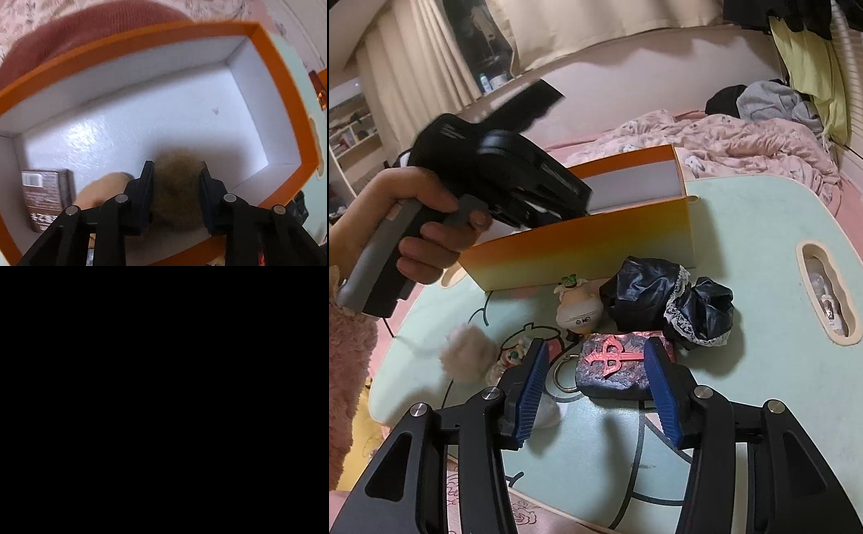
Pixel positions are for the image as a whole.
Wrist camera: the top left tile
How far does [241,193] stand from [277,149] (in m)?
0.059

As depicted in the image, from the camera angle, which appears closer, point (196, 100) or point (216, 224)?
point (216, 224)

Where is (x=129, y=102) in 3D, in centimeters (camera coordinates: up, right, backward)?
(2.6, -2.9, -14.3)

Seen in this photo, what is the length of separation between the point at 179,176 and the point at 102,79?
9.0 cm

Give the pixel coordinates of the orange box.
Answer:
(283, 83)

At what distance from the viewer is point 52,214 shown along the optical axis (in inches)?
4.22

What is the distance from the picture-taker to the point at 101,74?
110mm

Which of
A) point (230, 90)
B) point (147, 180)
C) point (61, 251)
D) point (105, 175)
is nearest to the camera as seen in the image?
point (61, 251)

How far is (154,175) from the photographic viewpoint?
0.370 feet

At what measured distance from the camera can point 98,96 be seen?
13.7 cm

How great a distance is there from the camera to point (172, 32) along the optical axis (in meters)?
0.094

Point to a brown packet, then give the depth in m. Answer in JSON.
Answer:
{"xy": [43, 197], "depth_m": 0.108}

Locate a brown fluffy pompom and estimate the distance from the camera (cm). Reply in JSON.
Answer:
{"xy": [177, 187], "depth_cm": 10.8}

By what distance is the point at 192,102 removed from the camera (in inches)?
5.95

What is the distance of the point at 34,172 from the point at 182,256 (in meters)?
0.135

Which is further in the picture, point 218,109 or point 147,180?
point 218,109

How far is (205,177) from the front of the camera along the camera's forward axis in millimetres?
96

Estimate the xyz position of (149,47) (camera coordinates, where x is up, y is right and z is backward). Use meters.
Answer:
(0.057, -0.010, -0.102)

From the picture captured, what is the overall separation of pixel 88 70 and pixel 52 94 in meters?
0.035

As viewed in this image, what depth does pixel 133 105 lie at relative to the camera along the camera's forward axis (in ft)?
0.469
